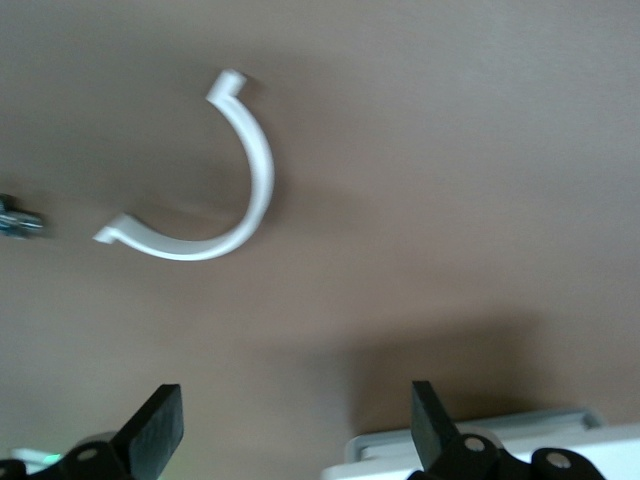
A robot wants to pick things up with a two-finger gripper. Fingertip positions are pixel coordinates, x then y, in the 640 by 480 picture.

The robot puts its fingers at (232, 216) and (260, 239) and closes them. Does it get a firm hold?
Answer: Yes

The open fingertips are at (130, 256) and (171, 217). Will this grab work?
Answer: Yes

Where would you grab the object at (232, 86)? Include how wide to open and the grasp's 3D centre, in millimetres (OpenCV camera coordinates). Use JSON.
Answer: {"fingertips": [[230, 214], [261, 241]], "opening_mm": 37, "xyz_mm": [-70, -15, 353]}

